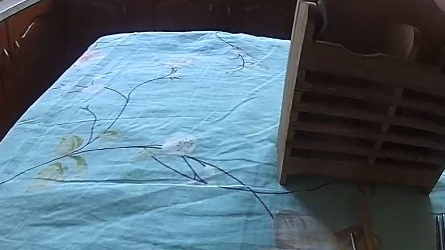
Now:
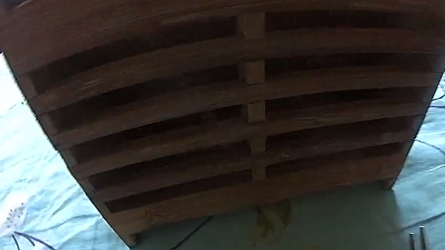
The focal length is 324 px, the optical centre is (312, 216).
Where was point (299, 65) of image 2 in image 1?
[407, 113]
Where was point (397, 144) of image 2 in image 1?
[436, 165]
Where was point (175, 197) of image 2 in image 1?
[327, 159]
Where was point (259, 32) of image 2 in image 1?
[399, 95]
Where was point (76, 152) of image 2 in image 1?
[300, 115]
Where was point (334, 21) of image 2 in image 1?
[426, 98]
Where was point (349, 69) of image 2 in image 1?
[425, 120]
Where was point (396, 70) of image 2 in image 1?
[444, 126]
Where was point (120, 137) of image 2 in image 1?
[322, 117]
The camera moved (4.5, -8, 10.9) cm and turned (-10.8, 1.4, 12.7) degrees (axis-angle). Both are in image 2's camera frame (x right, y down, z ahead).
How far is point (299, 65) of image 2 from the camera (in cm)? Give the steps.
Match in image 1: (407, 113)
Lens distortion: too large to triangulate
Depth ≈ 9.1 cm
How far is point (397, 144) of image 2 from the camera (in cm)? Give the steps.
Match in image 1: (436, 165)
Lens distortion: too large to triangulate
Depth ≈ 14.2 cm
